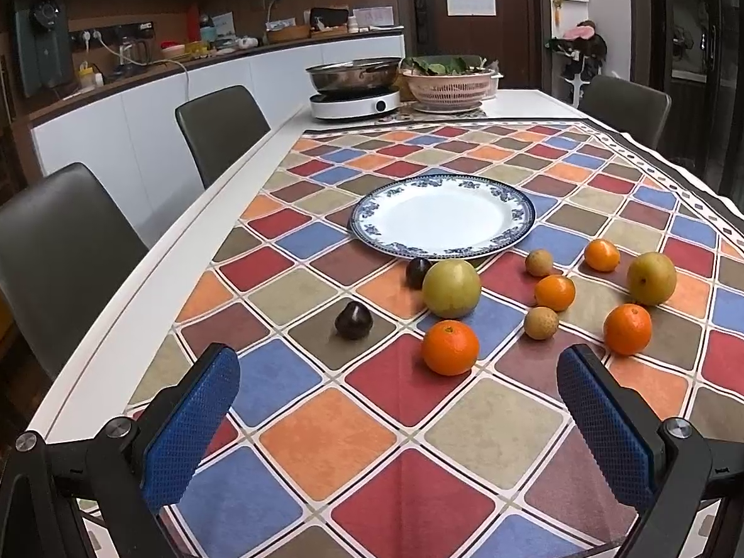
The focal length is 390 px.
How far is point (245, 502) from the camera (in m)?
0.18
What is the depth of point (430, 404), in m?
0.24
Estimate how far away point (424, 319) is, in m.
0.32
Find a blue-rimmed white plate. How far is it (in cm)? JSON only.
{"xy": [435, 216], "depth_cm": 46.7}
